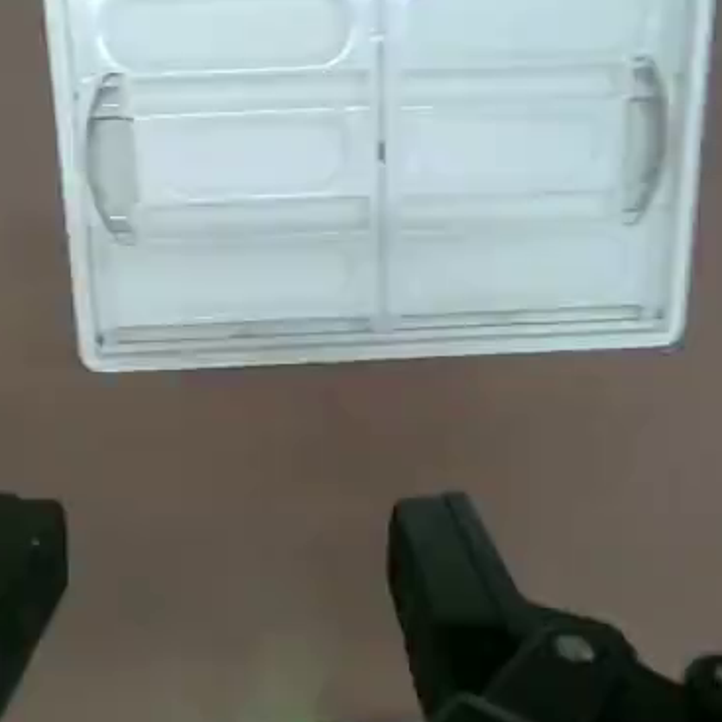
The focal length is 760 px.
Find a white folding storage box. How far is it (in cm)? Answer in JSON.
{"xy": [351, 142], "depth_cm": 50.1}
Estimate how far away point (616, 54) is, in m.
0.496
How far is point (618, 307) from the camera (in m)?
0.535
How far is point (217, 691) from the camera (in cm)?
62.7
